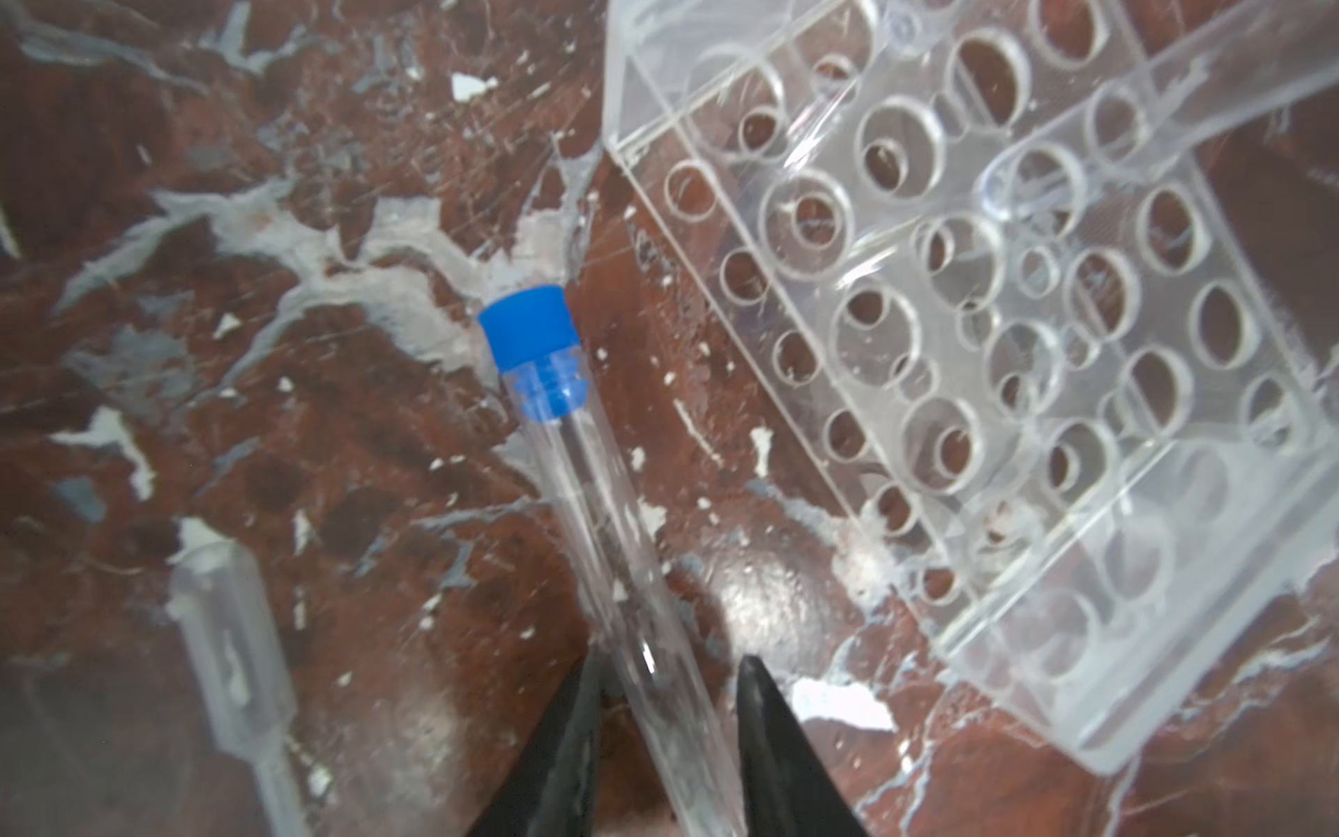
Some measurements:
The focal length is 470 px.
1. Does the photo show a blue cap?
Yes
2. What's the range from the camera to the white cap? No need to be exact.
I can't see the white cap here.
